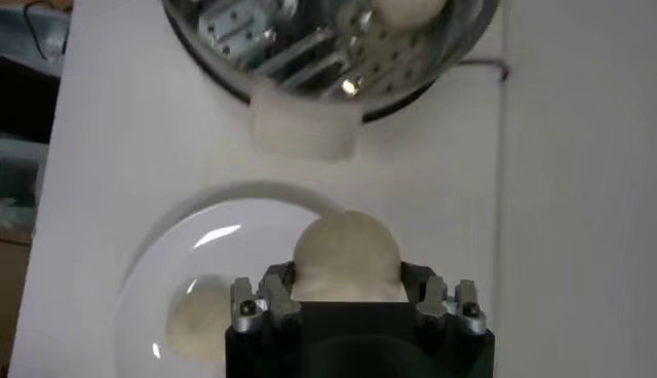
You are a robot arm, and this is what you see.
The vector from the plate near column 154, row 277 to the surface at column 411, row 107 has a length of 43.1 cm.
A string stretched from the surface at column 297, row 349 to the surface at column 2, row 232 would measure 113.0 cm.
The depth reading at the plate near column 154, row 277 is 42.1 cm.
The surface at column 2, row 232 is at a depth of 87.6 cm.
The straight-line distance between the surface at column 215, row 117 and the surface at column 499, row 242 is 46.7 cm.
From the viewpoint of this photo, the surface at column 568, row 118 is 56.9 cm away.
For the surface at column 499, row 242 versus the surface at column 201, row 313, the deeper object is the surface at column 499, row 242.
